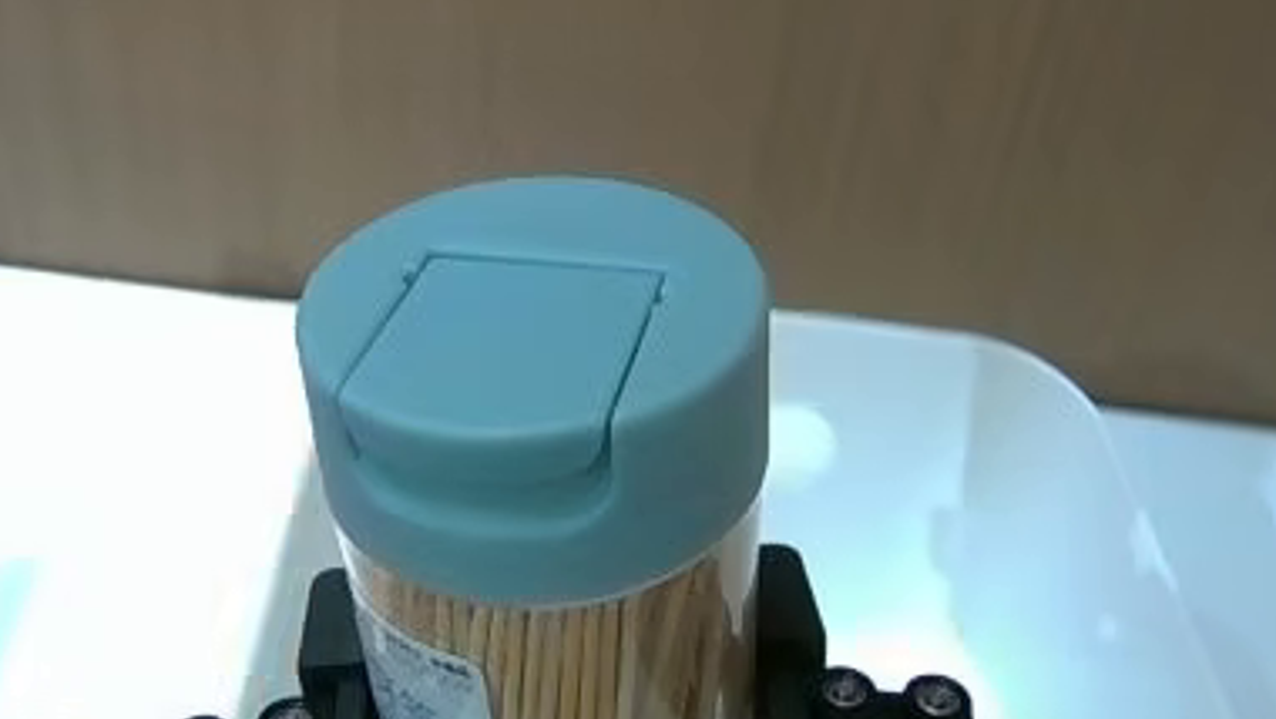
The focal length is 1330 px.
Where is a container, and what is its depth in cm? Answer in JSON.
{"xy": [528, 351], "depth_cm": 11.6}
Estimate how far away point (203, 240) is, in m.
0.503
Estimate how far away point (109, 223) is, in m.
0.504
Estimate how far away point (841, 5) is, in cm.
41.5
